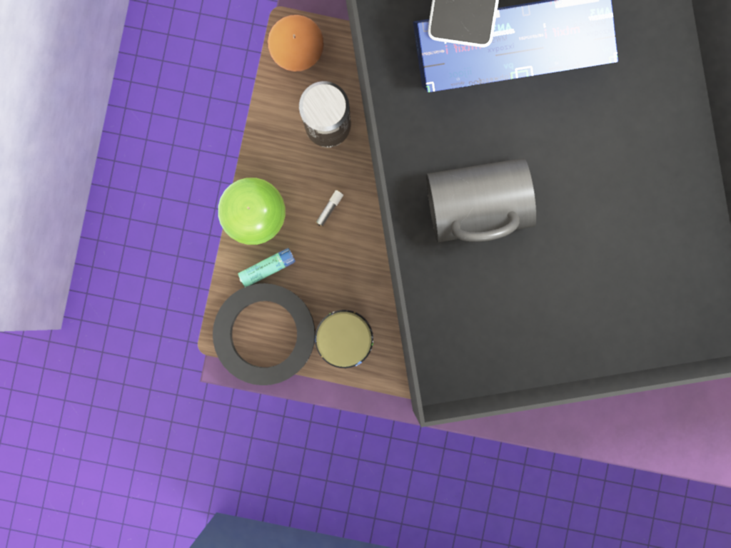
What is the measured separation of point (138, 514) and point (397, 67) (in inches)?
40.18

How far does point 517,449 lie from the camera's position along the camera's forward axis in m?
2.137

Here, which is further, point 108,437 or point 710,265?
point 108,437

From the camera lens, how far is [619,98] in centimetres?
146.2

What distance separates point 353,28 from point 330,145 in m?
0.143

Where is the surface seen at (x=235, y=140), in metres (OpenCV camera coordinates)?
(-0.222, -0.227, 2.156)

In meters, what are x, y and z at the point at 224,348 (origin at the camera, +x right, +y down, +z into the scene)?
(-0.159, 0.084, 1.429)

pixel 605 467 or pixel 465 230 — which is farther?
pixel 605 467

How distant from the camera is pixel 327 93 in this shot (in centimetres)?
132.9

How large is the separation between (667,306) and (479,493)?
77.4 cm

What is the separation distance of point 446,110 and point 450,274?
189 millimetres

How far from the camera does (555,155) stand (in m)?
1.459

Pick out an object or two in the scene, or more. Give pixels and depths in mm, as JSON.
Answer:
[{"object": "mug", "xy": [481, 201], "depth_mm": 1380}]

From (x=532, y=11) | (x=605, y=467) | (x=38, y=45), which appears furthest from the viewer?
(x=605, y=467)

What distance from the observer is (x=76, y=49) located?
1894 millimetres

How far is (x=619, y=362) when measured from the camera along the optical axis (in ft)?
4.760

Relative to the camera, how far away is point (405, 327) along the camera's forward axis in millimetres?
1235

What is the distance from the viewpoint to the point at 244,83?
215.9 centimetres
